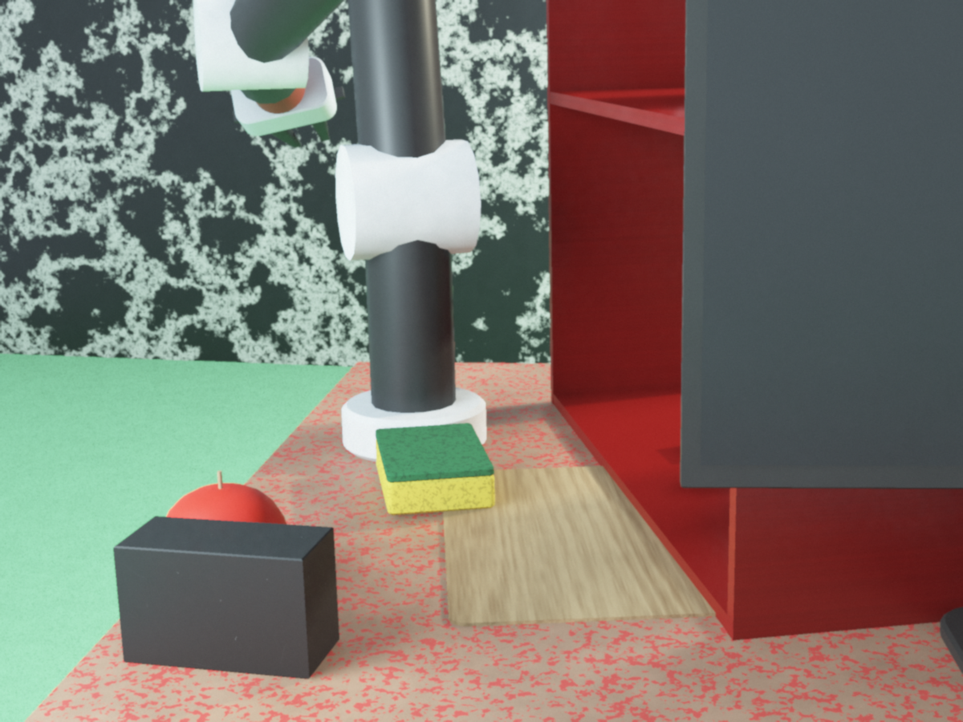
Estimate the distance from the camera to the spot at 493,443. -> Depth: 1086 mm.
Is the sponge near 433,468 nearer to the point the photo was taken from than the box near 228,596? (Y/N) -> N
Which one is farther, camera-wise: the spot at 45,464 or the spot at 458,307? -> The spot at 458,307 is the more distant one.
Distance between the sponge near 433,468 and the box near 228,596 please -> The distance is about 255 mm.
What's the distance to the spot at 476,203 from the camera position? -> 1013 mm from the camera.
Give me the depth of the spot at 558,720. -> That's 647 mm.
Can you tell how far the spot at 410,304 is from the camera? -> Depth: 1029 mm.
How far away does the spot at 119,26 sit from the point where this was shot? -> Looks like 4212 mm.
